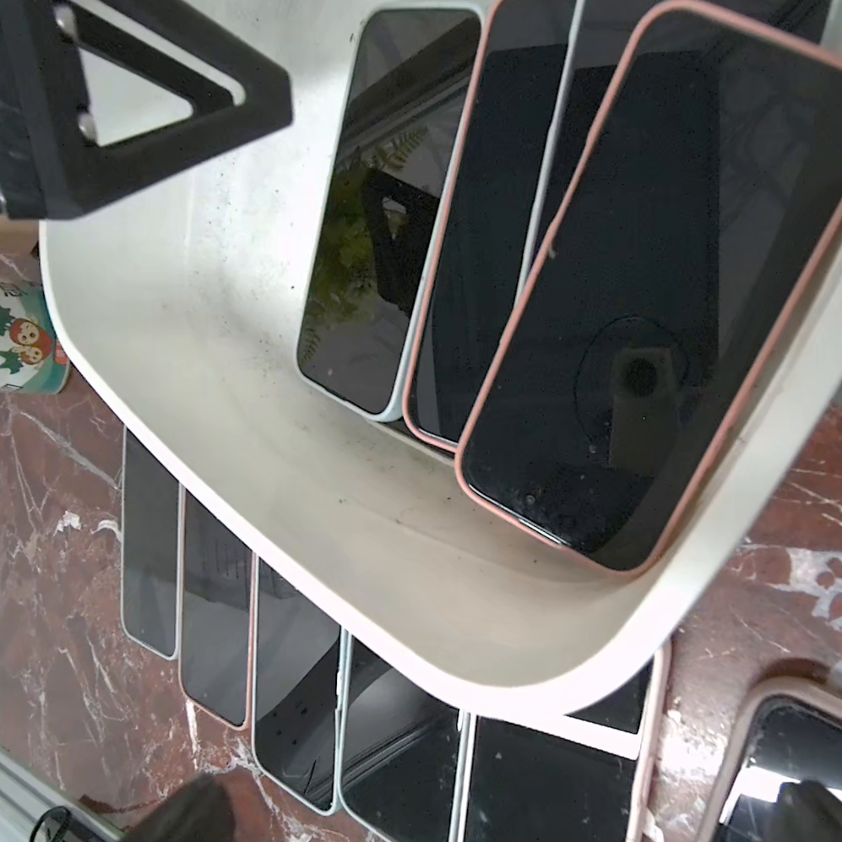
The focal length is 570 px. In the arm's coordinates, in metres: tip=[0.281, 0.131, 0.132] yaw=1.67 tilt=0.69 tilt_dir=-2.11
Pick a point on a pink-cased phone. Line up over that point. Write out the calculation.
Pink-cased phone: pixel (663, 281)
Going straight down, the gripper lands at: (702, 606)
Offset right in the image: about -0.006 m
Offset up in the image: about 0.099 m
Image right, in the arm's axes = (cos(yaw), sin(yaw)) = (cos(1.67), sin(1.67)) = (-0.099, 0.995)
Image up, in the arm's axes = (-sin(yaw), cos(yaw)) = (-0.995, -0.099)
Move = offset right * image right + offset up * image up = -0.006 * (-0.099, 0.995) + 0.099 * (-0.995, -0.099) = (-0.098, -0.016) m
Goal = tip + move = (0.281, 0.131) + (-0.098, -0.016) = (0.183, 0.115) m
Distance to move = sqrt((-0.098)^2 + (-0.016)^2) = 0.099 m
Lined up before the move (within 0.02 m)? 0.099 >= 0.02, so no
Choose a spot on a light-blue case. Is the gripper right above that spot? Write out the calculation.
Light-blue case: pixel (382, 212)
Going straight down, the gripper lands at: (702, 606)
Offset right in the image: about -0.129 m
Offset up in the image: about 0.141 m
Image right, in the arm's axes = (cos(yaw), sin(yaw)) = (cos(1.67), sin(1.67)) = (-0.099, 0.995)
Image up, in the arm's axes = (-sin(yaw), cos(yaw)) = (-0.995, -0.099)
Move = offset right * image right + offset up * image up = -0.129 * (-0.099, 0.995) + 0.141 * (-0.995, -0.099) = (-0.128, -0.142) m
Goal = tip + move = (0.281, 0.131) + (-0.128, -0.142) = (0.153, -0.011) m
Distance to move = sqrt((-0.128)^2 + (-0.142)^2) = 0.191 m
Lined up (within 0.02 m)? 0.191 >= 0.02, so no
